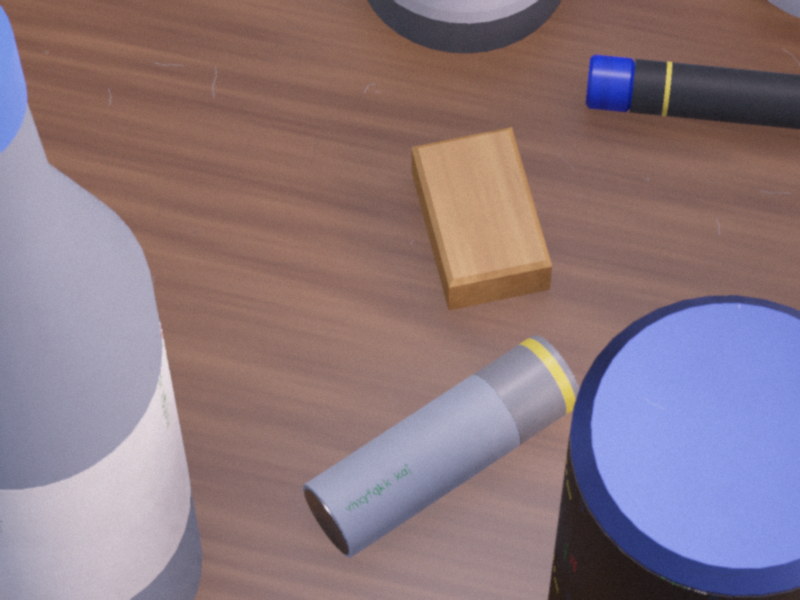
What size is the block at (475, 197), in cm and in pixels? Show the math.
Real size ≈ 4.4 cm
Edge pixels: (460, 137), (502, 298)
Size in pixels = √((502 - 460)² + (298 - 137)²) = 166 px
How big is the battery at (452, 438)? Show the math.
Real size ≈ 7.2 cm
Edge pixels: (320, 526), (566, 363)
Size in pixels = √((566 - 320)² + (526 - 363)²) = 295 px
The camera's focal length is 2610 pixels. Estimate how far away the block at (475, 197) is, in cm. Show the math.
Depth = focal length × real size / size in pixels = 2610 × 4.4 / 166 = 69.2 cm
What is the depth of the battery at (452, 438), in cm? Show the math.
Depth = focal length × real size / size in pixels = 2610 × 7.2 / 295 = 63.7 cm
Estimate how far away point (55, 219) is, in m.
0.48
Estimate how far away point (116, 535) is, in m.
0.56
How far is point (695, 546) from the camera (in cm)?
51.0
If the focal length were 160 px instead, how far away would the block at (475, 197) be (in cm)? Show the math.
Depth = focal length × real size / size in pixels = 160 × 4.4 / 166 = 4.2 cm
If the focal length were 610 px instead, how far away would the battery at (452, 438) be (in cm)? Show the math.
Depth = focal length × real size / size in pixels = 610 × 7.2 / 295 = 14.9 cm
